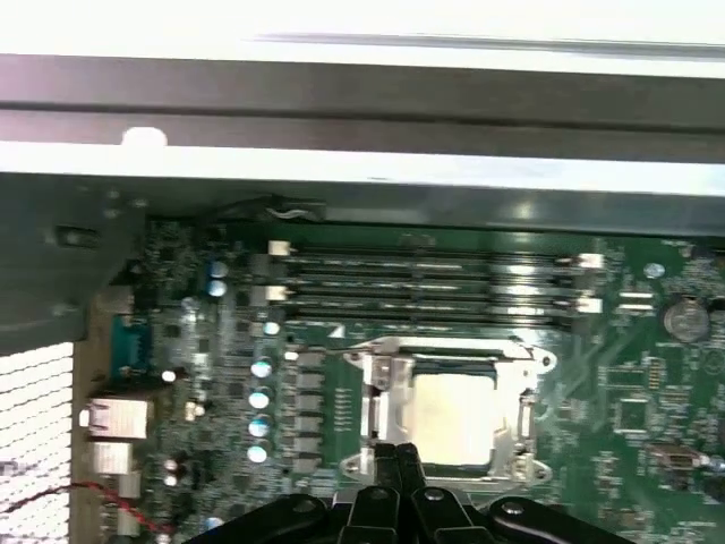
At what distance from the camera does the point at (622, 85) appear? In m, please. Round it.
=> Approximately 0.07 m.
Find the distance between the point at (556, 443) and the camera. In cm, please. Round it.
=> Approximately 22 cm.
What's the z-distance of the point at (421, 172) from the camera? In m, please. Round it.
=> Approximately 0.07 m.
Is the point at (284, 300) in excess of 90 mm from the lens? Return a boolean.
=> True
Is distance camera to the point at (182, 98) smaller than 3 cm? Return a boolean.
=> False
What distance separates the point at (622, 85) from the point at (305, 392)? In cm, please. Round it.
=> Approximately 18 cm.
